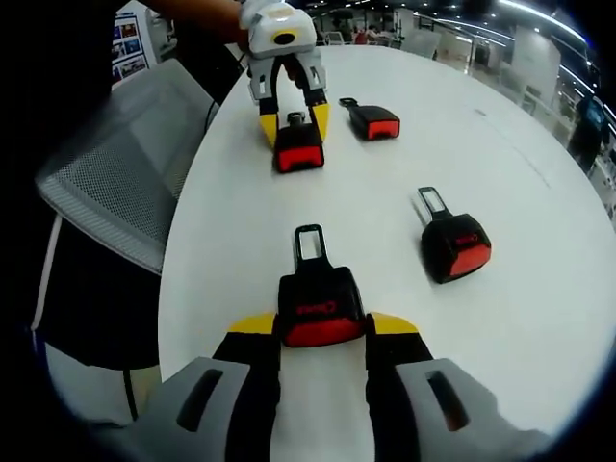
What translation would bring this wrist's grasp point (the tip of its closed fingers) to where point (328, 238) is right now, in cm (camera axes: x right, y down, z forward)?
(0.8, -5.3, 4.4)

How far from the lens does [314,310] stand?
113mm

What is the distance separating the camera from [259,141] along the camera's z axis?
0.915ft

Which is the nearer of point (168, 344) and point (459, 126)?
point (168, 344)

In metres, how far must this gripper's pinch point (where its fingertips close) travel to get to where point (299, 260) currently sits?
0.047

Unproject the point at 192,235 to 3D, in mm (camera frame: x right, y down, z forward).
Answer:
(-127, 8, 187)

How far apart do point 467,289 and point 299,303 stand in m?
0.134

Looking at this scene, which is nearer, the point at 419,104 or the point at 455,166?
the point at 455,166

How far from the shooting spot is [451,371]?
45 millimetres

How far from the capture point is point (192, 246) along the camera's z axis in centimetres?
17.9

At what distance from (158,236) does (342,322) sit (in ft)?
0.743

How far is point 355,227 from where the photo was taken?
0.173 m

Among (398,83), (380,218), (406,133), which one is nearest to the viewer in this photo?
(380,218)

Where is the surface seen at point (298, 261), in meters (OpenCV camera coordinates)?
(-0.011, 0.025, 0.149)

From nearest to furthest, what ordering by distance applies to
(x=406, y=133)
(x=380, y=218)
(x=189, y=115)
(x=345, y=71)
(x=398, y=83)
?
(x=380, y=218)
(x=406, y=133)
(x=189, y=115)
(x=398, y=83)
(x=345, y=71)

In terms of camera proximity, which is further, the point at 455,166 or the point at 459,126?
the point at 459,126

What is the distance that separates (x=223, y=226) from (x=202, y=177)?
0.355 feet

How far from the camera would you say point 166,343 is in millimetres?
121

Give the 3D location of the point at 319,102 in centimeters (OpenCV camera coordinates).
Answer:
(0.6, -15.5, 22.0)

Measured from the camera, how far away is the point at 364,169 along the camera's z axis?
21.6cm

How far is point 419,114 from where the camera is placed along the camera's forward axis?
30.5 centimetres

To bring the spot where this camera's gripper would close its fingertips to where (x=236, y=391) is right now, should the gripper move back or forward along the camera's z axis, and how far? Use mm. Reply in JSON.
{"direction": "back", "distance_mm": 80}

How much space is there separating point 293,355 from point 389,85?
23.50 inches

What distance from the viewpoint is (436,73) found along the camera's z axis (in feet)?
1.749

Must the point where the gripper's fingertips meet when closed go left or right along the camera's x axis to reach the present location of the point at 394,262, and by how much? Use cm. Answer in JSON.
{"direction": "right", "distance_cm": 5.9}

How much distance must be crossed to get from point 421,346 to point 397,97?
0.469 metres

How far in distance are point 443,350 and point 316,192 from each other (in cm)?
18.1
